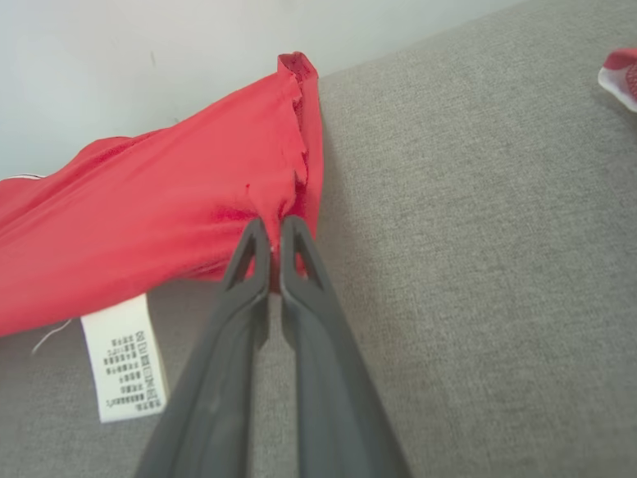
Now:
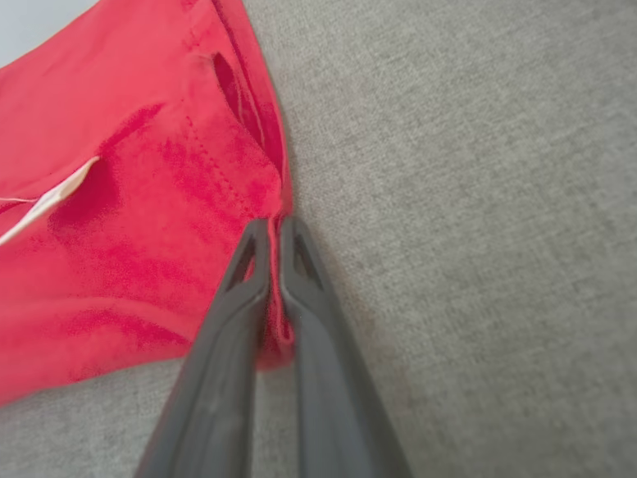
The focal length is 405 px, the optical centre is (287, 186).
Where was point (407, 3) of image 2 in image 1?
[527, 333]
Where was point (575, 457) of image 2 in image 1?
out of view
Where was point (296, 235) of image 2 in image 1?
on the gripper
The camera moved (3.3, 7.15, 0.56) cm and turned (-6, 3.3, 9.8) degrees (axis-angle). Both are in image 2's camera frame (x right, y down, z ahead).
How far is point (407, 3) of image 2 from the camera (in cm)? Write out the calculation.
Same point in image 1: (527, 333)
Lens distortion: small
Without the rotation = (527, 333) rotated by (6, -3.3, -9.8) degrees = (507, 245)
Parallax in y = 245 - 3 = 242 px
Pixels from centre = 245 - 186 = 59 px
Depth = (focal length * move down - pixels from centre * move ahead) / parallax = (405 * 7.15 - 59 * 0.56) / 242 = (2895.75 - 33.04) / 242 = 2862.71 / 242 = 11.8 cm
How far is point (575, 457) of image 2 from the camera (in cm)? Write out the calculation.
Same point in image 1: out of view, so can't triangulate
Depth ~ 6.0 cm
